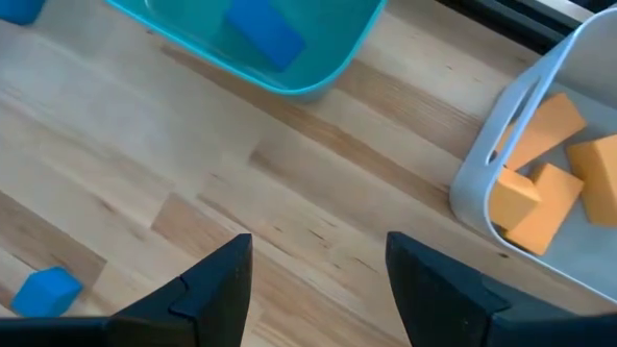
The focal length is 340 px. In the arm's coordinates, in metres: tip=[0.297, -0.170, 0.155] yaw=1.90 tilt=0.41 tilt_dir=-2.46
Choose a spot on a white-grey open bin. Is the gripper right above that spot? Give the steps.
White-grey open bin: at (515, 94)
Going straight down, the gripper lands at: (334, 217)
Gap right in the picture ≈ 0.121 m
Gap up in the picture ≈ 0.085 m
Picture right, in the arm's axes = (cos(yaw), sin(yaw)) = (cos(1.90), sin(1.90)) = (-0.323, 0.946)
Picture up, in the arm's axes = (-sin(yaw), cos(yaw)) = (-0.946, -0.323)
Move = gap right * picture right + gap up * picture up = 0.121 * (-0.323, 0.946) + 0.085 * (-0.946, -0.323) = (-0.119, 0.087) m
Target = tip + move = (0.297, -0.170) + (-0.119, 0.087) = (0.178, -0.083) m
Length of the move = sqrt((-0.119)^2 + 0.087^2) = 0.147 m
Lined up (within 0.02 m)? 0.147 >= 0.02, so no
